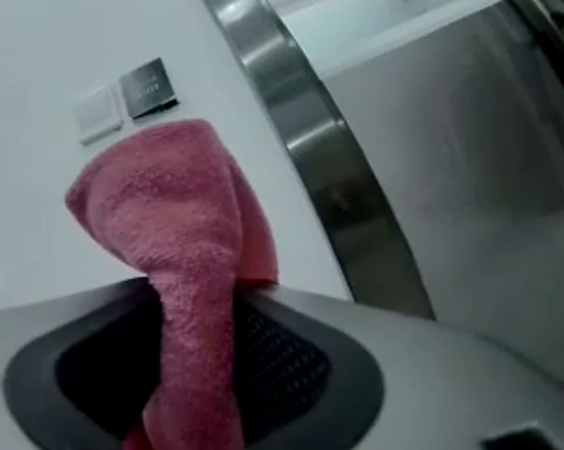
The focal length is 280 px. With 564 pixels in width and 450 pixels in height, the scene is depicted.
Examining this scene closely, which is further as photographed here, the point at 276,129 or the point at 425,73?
the point at 425,73

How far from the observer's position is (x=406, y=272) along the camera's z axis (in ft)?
1.23

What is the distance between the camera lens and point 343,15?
568mm

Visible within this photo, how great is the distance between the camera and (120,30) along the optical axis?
0.36 m

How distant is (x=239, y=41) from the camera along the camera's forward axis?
0.35 meters

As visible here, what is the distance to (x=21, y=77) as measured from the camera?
0.35 metres

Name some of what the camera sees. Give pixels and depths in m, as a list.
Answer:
- cloth (187, 281): 0.091 m

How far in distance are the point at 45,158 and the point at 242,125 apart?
0.36 m

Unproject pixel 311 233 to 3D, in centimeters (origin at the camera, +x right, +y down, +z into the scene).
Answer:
(3.9, 1.1, 39.1)

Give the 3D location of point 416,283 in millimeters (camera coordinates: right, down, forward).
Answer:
(170, 79, 377)

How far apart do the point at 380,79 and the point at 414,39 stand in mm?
152

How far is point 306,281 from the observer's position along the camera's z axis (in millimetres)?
393

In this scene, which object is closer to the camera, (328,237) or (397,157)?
(328,237)

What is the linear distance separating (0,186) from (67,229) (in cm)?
19.5

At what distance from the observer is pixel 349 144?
0.36 metres

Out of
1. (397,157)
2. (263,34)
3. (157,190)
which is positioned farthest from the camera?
(397,157)

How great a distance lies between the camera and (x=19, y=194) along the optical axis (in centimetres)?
36.6

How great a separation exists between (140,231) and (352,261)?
31.9 cm
